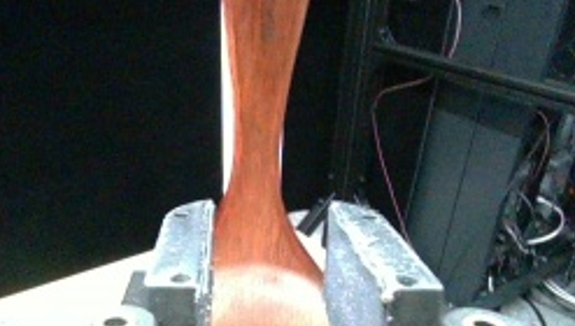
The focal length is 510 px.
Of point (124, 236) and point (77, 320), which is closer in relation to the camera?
point (77, 320)

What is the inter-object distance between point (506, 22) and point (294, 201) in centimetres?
67.8

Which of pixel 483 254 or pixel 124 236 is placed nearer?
pixel 124 236

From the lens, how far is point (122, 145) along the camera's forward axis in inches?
43.88

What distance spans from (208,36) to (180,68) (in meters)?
0.098

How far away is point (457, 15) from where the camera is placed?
4.165 feet

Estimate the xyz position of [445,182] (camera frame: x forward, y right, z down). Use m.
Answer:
(1.385, 0.407, 0.055)

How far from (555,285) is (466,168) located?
61.0 centimetres

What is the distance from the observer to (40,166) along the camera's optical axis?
3.324ft

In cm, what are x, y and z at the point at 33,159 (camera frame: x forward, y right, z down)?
(99.9, -52.8, -0.9)

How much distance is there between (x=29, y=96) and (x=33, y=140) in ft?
0.304

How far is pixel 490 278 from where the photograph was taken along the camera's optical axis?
1.501 m

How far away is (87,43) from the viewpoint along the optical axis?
99.5 cm

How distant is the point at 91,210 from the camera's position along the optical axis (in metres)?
1.119

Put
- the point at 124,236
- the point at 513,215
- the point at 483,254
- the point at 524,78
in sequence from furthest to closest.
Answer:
the point at 513,215, the point at 483,254, the point at 124,236, the point at 524,78

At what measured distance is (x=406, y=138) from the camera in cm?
143.1

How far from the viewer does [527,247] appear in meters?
1.515

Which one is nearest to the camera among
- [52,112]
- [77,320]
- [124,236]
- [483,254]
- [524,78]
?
[77,320]

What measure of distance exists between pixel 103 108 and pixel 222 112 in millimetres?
302

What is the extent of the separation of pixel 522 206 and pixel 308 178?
608mm

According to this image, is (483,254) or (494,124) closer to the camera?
(494,124)

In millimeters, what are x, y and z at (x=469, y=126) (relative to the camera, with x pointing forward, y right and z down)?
(1303, 433, -84)

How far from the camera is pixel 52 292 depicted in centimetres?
56.0
